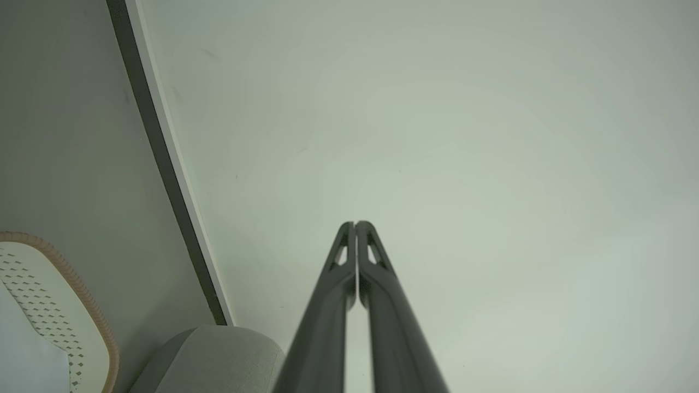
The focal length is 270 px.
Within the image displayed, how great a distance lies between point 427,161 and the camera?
65.0cm

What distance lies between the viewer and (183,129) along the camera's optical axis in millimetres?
628

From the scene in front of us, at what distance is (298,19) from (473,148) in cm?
47.4

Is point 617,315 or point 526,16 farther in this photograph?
point 617,315

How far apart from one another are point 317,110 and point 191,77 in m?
0.284

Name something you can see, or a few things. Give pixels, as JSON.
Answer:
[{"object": "basket", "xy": [49, 305]}]

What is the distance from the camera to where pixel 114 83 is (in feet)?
1.759

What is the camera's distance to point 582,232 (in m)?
0.727

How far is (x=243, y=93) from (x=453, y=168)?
1.722 ft

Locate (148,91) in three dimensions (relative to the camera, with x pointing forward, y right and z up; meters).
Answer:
(0.583, -0.457, 0.268)

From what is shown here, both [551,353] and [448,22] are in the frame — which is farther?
[551,353]

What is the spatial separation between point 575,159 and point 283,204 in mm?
749

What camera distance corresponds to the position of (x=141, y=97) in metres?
0.589

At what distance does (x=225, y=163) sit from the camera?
66.8cm

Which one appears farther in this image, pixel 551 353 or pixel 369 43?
pixel 551 353

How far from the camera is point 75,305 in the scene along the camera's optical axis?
348mm

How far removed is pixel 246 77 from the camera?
22.50 inches

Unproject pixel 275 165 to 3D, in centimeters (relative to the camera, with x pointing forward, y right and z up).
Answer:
(66.7, -18.7, 11.0)
